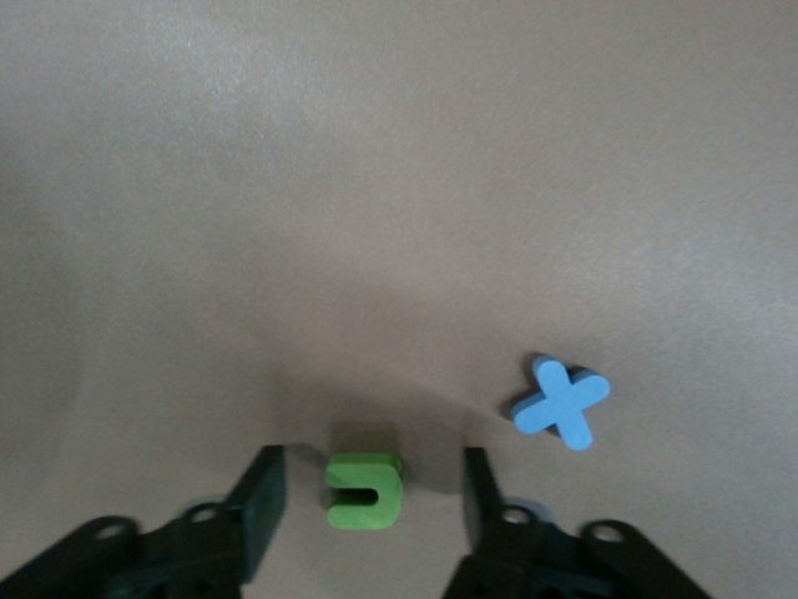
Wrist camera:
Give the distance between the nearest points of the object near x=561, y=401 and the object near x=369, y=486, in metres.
About 0.038 metres

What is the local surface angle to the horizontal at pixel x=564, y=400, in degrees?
About 0 degrees

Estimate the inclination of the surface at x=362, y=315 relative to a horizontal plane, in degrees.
About 0 degrees

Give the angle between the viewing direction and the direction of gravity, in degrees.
About 9 degrees

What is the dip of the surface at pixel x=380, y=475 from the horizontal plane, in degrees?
About 2 degrees

